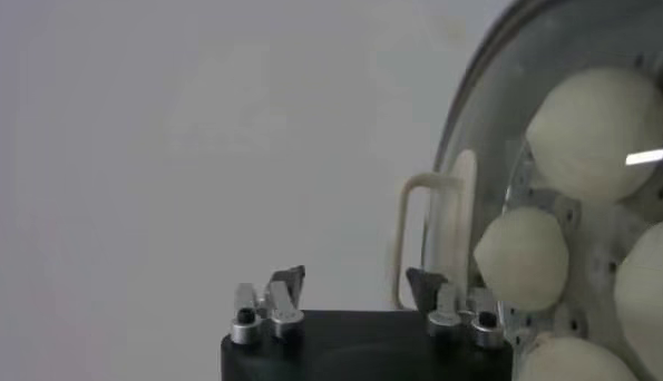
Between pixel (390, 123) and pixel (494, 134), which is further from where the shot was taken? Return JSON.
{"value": "pixel (390, 123)"}
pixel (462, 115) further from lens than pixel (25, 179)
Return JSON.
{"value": false}
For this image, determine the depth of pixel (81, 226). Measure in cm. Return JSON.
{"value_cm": 52.0}
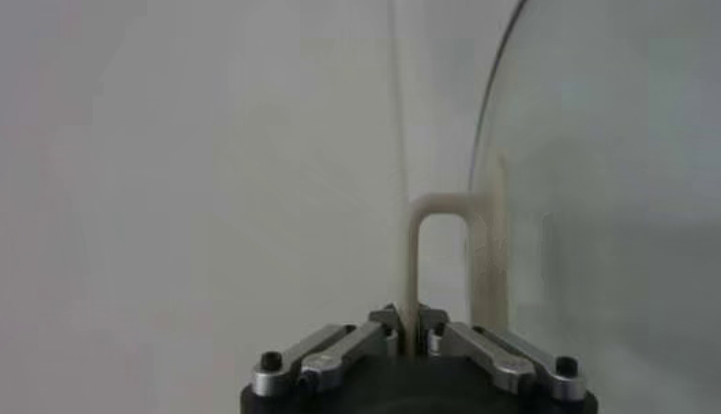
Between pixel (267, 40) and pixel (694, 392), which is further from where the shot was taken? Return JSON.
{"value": "pixel (267, 40)"}
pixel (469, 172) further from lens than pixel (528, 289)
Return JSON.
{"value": true}
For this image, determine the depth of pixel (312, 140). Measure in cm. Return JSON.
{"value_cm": 55.3}
